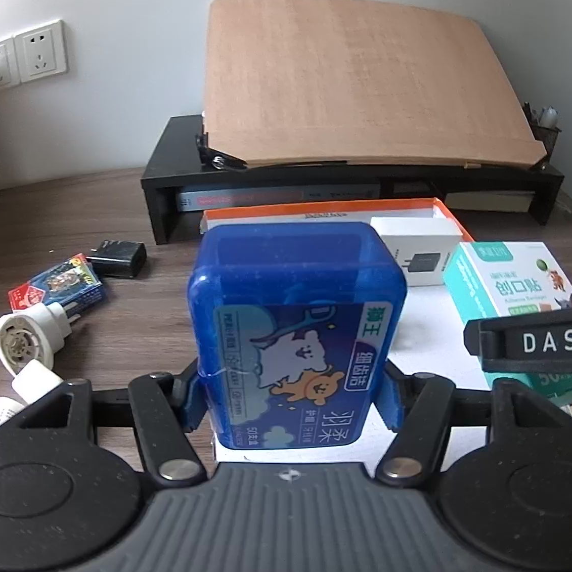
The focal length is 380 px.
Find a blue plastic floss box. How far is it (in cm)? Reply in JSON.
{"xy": [295, 308], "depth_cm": 9.3}
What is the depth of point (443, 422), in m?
0.075
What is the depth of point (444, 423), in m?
0.075
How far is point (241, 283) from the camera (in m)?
0.090
